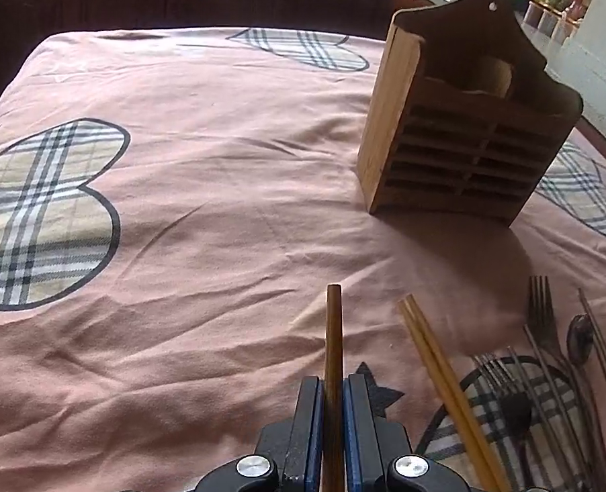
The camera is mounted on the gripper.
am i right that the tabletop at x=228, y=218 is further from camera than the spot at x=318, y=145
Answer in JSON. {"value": false}
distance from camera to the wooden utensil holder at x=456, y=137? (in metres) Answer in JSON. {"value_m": 0.273}
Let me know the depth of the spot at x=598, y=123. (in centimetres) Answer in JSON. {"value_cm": 54.4}
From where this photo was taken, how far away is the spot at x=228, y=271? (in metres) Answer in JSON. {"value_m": 0.252}
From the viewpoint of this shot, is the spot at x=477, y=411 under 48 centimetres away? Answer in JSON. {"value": true}
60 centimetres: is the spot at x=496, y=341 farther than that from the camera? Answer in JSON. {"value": false}
